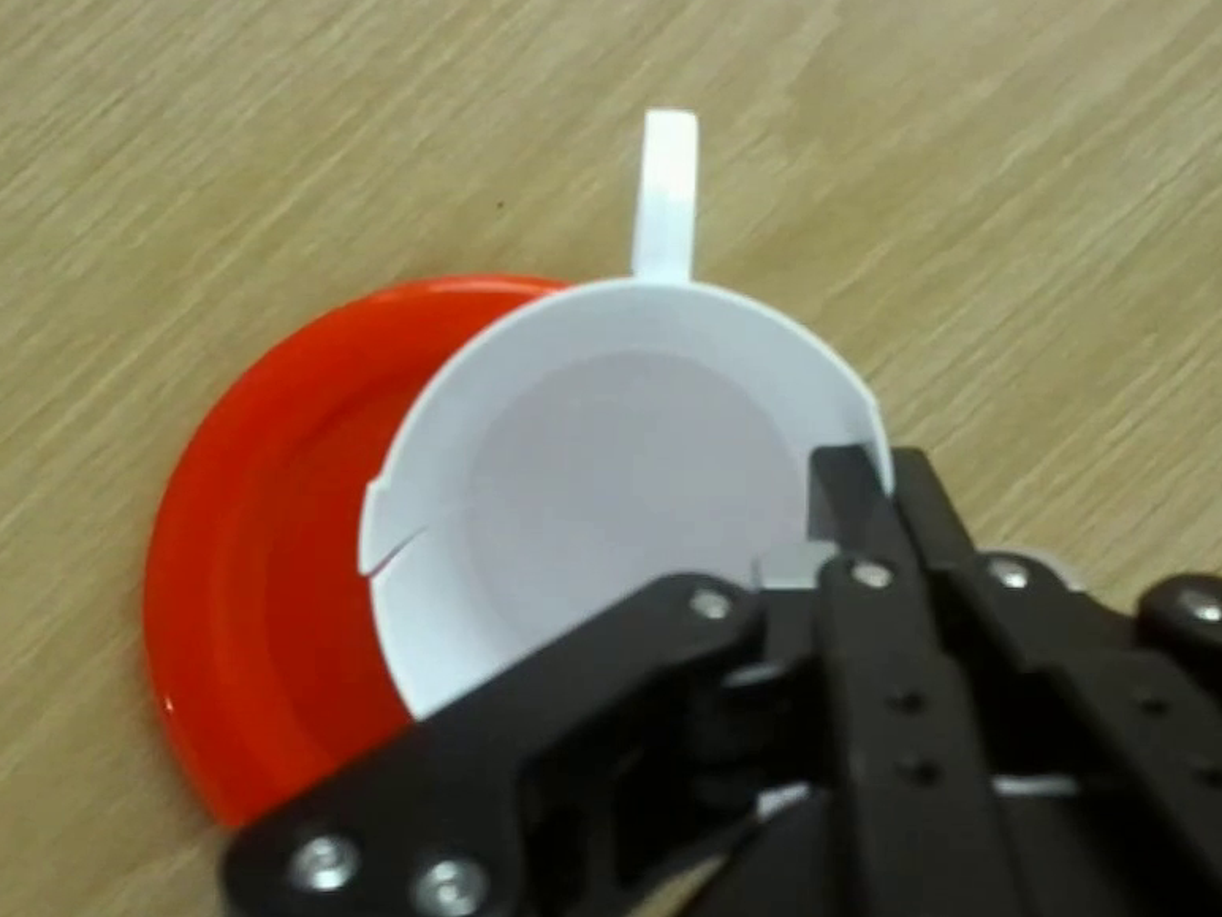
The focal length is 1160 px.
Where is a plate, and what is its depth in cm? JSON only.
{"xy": [236, 570], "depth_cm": 23.8}
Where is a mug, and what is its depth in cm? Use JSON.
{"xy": [622, 477], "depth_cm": 18.4}
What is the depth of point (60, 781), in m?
0.239
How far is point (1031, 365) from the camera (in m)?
0.272
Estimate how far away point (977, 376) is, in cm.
27.0
